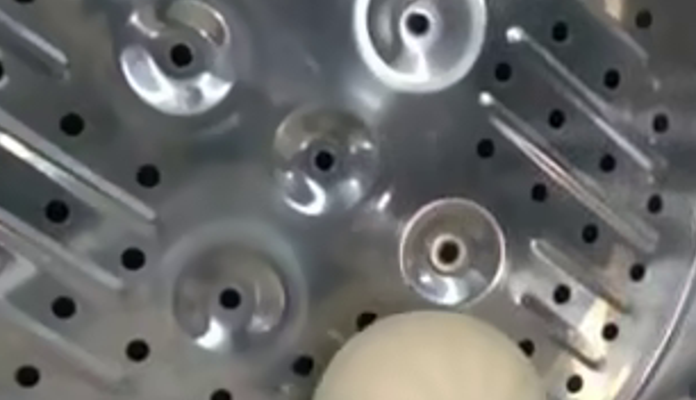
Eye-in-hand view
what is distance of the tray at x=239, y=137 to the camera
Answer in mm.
228 millimeters.
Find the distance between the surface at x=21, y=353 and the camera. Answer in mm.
222 millimeters.
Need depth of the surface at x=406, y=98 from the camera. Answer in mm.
237 millimeters.
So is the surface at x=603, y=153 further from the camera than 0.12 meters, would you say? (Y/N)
Y.
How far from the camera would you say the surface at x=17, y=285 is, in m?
0.22 meters.
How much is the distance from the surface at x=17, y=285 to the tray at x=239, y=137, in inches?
3 inches.
